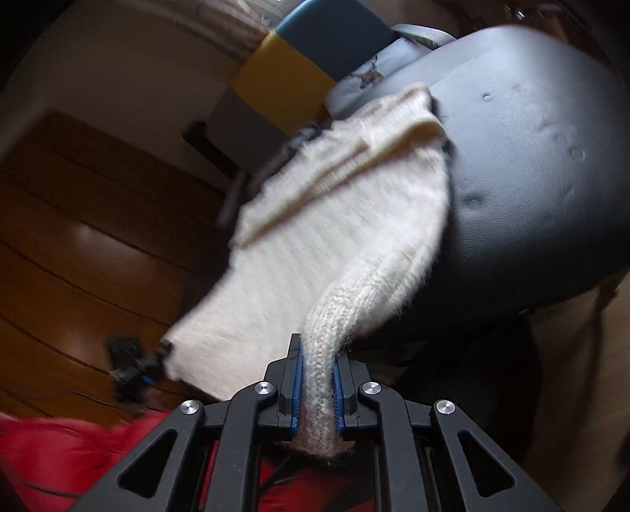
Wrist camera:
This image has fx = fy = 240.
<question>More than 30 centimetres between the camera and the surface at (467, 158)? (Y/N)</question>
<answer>N</answer>
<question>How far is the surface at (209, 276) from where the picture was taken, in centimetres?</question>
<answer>Around 80.0 centimetres.</answer>
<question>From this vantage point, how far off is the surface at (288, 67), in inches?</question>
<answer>29.5 inches or so.</answer>
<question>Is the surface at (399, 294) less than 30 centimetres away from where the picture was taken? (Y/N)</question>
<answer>Y</answer>
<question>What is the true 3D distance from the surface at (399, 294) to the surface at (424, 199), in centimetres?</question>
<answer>9.9 centimetres</answer>
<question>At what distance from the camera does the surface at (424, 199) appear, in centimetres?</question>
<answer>Close to 17.9 centimetres.</answer>
